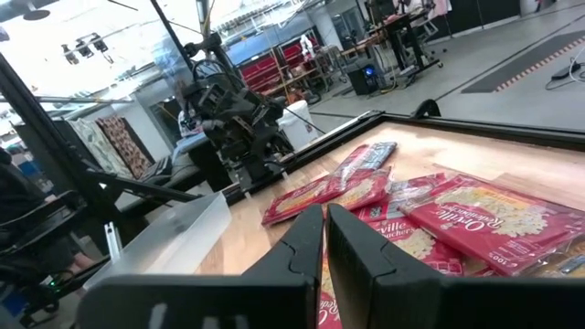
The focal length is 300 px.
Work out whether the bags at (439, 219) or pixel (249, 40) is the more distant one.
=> pixel (249, 40)
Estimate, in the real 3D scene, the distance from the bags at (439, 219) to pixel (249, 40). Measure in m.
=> 4.92 meters
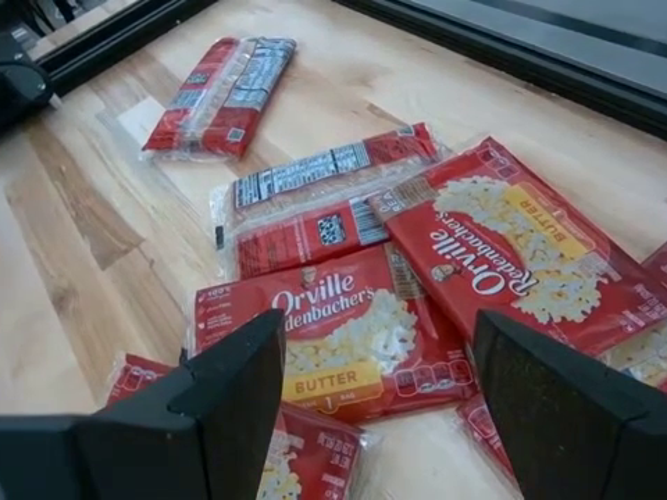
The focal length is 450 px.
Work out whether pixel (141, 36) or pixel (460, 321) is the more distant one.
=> pixel (141, 36)
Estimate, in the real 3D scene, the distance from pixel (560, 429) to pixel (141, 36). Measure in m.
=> 0.64 meters
